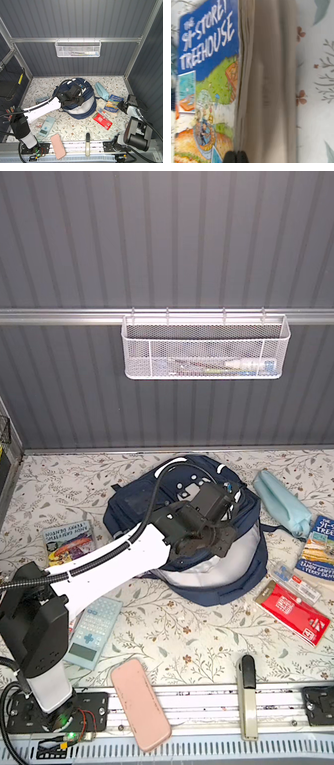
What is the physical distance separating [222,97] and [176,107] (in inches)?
3.41

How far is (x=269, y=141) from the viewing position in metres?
0.158

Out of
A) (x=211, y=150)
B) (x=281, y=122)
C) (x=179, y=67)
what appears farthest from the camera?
(x=179, y=67)

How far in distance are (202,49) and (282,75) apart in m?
0.074

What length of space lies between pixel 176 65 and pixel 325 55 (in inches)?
6.49

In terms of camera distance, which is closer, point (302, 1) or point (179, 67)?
point (302, 1)

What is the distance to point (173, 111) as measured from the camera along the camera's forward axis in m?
0.229

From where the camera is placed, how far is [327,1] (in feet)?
0.504

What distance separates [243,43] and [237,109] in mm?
38

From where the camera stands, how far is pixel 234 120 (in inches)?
4.33

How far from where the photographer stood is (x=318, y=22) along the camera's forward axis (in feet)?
0.515

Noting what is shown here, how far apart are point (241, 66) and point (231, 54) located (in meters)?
0.012

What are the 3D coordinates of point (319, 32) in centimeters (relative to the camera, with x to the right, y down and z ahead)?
(5.9, -4.1, 15.7)

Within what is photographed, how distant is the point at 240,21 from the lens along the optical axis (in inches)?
4.21

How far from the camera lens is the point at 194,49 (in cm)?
16.1

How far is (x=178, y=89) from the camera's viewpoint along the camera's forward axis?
0.605 ft

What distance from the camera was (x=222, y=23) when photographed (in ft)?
0.407

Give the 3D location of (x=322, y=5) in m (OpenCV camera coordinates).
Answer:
(0.061, -0.064, 0.155)

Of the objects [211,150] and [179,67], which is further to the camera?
[179,67]

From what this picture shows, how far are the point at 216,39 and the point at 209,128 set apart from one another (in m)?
0.065

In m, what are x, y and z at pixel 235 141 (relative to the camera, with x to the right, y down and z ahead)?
(-0.010, 0.031, 0.104)

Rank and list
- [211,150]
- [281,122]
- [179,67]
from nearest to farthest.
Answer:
[211,150], [281,122], [179,67]

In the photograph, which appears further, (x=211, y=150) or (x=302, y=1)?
(x=302, y=1)
